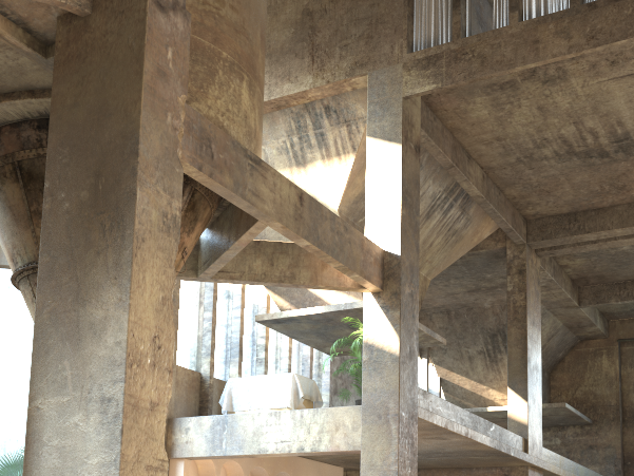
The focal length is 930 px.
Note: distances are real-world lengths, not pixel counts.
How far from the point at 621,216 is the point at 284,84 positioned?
8343 millimetres

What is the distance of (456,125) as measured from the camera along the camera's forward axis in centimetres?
1738

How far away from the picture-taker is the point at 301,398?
15.9 m

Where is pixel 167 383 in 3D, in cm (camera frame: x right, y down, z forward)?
(-127, 122, 779)

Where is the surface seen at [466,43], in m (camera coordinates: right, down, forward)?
(2.23, -2.84, 15.01)

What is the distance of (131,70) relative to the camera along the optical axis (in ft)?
27.4

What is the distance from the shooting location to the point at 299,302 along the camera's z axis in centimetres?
1797

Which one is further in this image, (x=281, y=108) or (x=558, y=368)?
(x=558, y=368)

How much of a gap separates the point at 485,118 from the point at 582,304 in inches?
409

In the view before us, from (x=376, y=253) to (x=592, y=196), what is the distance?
779cm

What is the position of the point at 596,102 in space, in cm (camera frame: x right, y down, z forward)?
(465, -217, 1662)

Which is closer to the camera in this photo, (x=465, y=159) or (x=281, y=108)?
(x=281, y=108)

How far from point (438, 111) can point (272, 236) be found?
145 inches

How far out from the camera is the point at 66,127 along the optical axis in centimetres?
854

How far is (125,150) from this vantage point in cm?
809

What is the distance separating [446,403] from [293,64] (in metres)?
6.32

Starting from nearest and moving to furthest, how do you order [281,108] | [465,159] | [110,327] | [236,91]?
[110,327] → [236,91] → [281,108] → [465,159]

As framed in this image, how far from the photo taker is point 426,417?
570 inches

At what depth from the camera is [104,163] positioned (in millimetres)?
8164

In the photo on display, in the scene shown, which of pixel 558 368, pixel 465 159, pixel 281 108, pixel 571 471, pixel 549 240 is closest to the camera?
pixel 281 108

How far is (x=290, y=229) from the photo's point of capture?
12.0 meters

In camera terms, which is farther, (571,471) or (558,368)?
(558,368)

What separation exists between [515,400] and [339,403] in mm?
4250
